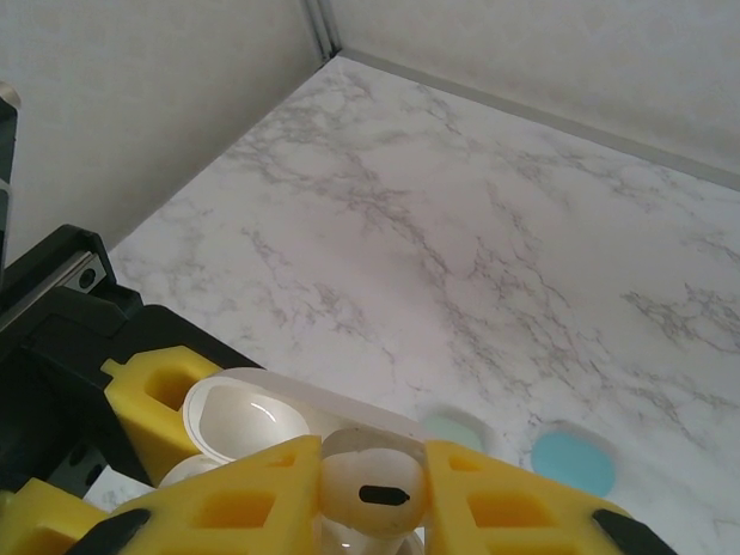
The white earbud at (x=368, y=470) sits 8.3 centimetres from the camera.
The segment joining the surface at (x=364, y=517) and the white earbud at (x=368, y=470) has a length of 0.8 centimetres.
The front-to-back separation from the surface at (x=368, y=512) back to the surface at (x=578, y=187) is 43.7 centimetres.
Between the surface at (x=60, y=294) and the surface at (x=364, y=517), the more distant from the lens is the surface at (x=60, y=294).
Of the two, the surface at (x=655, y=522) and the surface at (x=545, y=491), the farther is the surface at (x=655, y=522).
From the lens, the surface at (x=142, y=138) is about 65.9 centimetres away.
